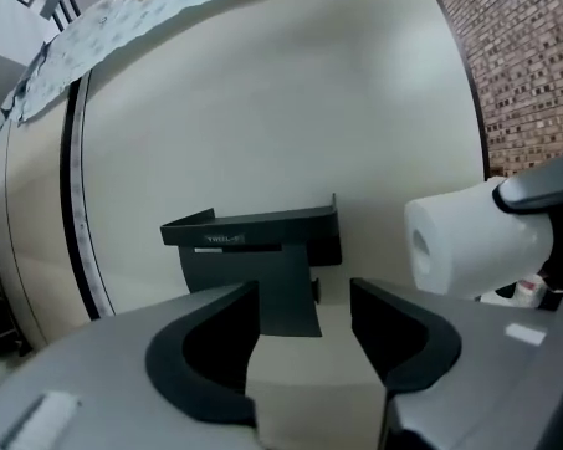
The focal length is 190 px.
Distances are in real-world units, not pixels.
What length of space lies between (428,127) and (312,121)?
15.2 cm

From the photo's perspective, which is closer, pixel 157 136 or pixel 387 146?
pixel 387 146

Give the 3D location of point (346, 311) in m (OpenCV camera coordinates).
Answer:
(0.091, 0.129, 0.258)

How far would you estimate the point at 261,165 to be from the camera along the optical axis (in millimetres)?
241

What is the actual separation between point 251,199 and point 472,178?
306mm

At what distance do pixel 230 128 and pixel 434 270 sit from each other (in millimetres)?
287

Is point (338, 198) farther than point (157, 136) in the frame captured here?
No

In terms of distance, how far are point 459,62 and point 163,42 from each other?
0.530 metres

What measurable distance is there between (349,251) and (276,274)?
123 millimetres

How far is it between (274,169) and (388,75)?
0.200 metres

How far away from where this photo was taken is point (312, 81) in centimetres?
19.8

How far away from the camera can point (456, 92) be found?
14.6 centimetres

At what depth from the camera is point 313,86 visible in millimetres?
199

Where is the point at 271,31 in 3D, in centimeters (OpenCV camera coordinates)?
(-2.5, -28.5, 19.3)

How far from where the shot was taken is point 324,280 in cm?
25.3

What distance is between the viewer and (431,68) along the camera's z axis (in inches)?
5.82

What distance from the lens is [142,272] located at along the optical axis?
368 millimetres

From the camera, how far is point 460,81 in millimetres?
139

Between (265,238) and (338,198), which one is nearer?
(265,238)

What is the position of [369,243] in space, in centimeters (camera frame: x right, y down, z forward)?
(11.2, 2.6, 22.6)

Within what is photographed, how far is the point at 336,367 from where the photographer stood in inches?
11.45
